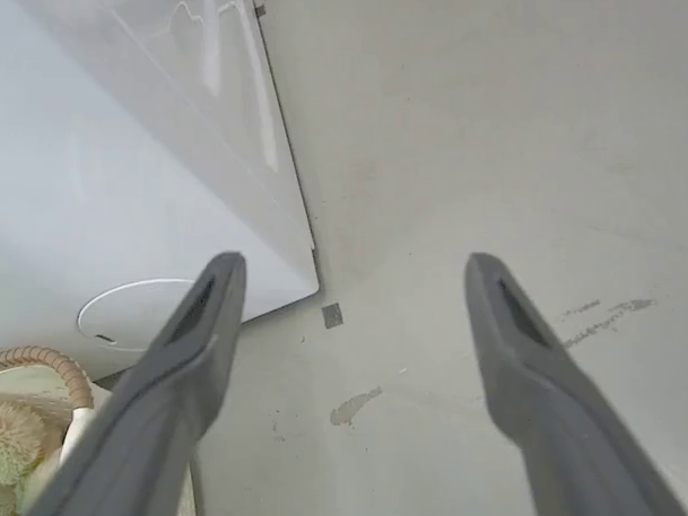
Prompt: Say the depth of point (103, 6). Measure in m. Number only.
Response: 0.266

Prompt: Say the depth of point (288, 258). Measure in m. Number only.
Response: 0.413

Prompt: Say the depth of point (270, 429). Measure in m. Number only.
Response: 0.456

